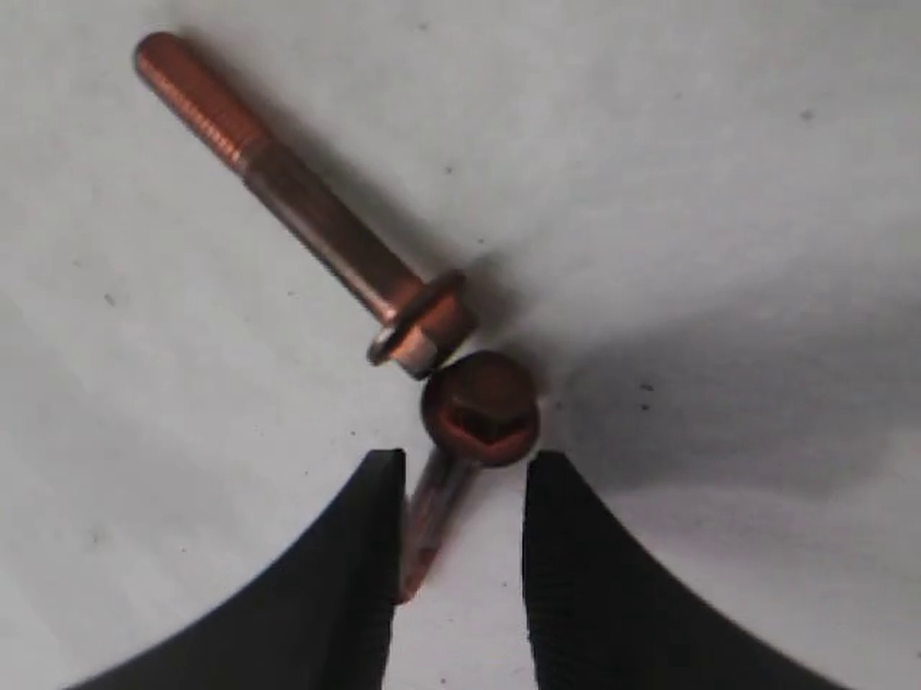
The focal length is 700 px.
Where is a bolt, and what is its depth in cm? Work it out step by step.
Pixel: (423, 316)
Opposite edges: (174, 113), (453, 349)
Size in pixels = sqrt((453 - 174)**2 + (349 - 113)**2) = 365 px
Physical size ~ 6.1 cm
Depth = focal length * physical size / size in pixels = 700 * 6.1 / 365 = 11.7 cm
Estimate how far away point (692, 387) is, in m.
0.10
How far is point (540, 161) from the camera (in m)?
0.10
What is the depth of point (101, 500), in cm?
20.8
